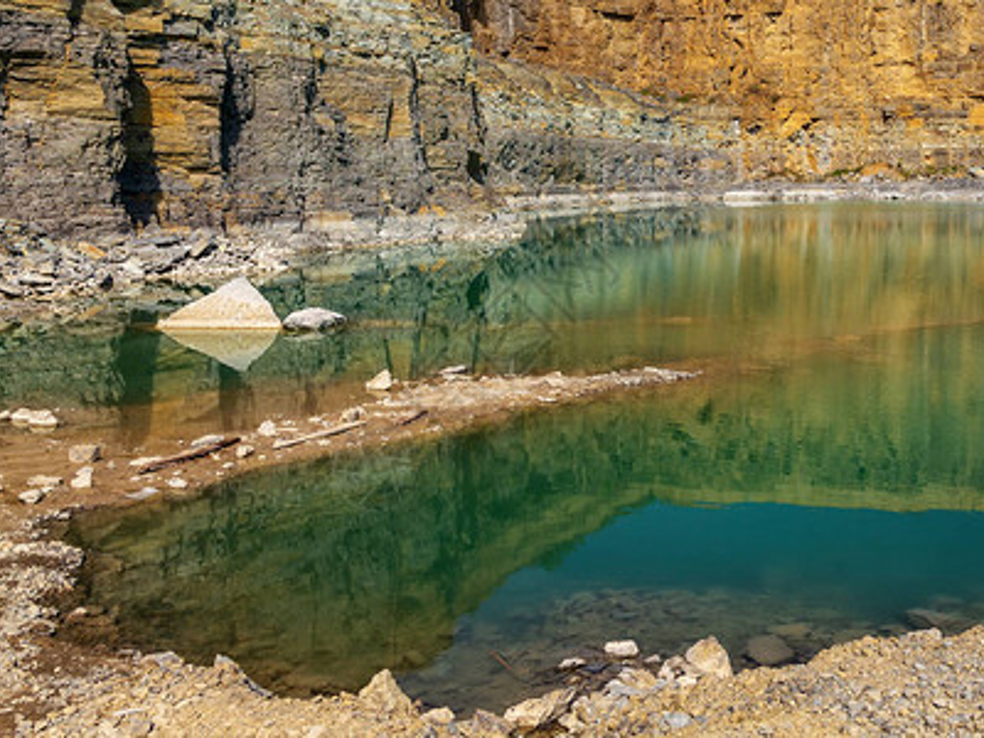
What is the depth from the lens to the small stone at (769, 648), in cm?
748.4
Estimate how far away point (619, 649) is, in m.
7.355
